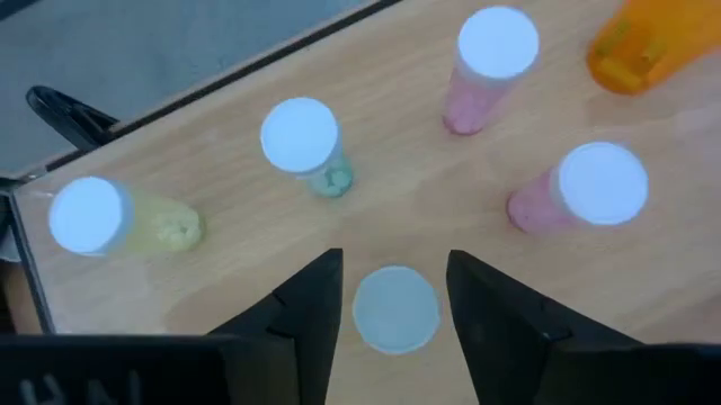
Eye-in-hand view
Are my fingertips within 60 millimetres of the yellowish bottle at [110, 219]? no
What move in the gripper's own frame would carry the fingertips to the white cap at [91, 208]? Answer in mm. left by 105 millimetres / up by 11 millimetres / forward by 21 millimetres
If we only count the gripper's forward direction, how far is the pink bottle at [497, 52] from the fingertips? Answer in mm. 34 millimetres
